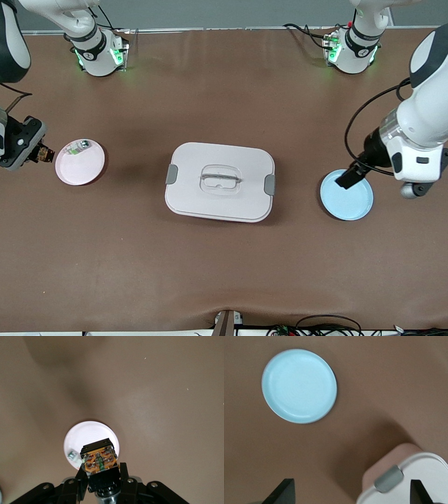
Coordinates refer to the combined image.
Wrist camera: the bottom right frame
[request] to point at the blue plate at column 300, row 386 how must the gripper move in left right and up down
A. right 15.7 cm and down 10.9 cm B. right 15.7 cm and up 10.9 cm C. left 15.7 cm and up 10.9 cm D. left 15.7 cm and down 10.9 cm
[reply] C
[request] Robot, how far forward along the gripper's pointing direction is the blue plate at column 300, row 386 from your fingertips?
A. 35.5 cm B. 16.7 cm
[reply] A
